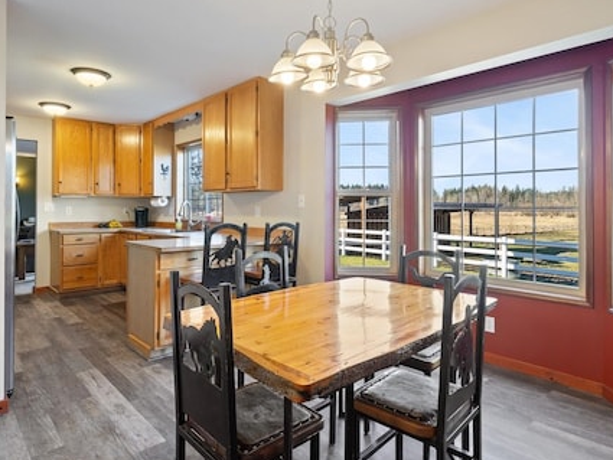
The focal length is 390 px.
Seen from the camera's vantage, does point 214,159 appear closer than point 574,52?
No

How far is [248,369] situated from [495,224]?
2.56 m

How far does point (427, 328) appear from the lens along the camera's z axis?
4.95 ft

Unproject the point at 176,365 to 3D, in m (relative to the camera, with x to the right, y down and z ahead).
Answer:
(-0.46, 0.47, 1.41)

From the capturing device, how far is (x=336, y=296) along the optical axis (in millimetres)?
2041

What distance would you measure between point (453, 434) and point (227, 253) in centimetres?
184

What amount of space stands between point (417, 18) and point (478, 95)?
942mm

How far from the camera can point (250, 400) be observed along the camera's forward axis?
151 centimetres

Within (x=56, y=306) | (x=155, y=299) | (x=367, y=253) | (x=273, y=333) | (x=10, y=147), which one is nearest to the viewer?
(x=273, y=333)

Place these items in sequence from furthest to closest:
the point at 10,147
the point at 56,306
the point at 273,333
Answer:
the point at 56,306 → the point at 10,147 → the point at 273,333

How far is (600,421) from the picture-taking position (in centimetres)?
226

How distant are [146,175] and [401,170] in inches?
154

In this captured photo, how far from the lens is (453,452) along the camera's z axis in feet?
5.45

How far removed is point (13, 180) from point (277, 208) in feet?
7.02

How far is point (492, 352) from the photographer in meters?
3.09

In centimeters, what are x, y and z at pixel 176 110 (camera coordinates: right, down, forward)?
(-165, -153, 492)

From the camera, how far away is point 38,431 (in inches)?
84.5

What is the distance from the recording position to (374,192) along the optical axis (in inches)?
141

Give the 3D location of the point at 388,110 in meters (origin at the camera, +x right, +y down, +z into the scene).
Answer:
(0.75, -1.09, 3.51)

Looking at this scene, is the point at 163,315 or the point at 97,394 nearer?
the point at 97,394

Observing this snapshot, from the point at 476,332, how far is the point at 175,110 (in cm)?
457

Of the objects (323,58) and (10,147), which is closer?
(323,58)

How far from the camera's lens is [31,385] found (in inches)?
105
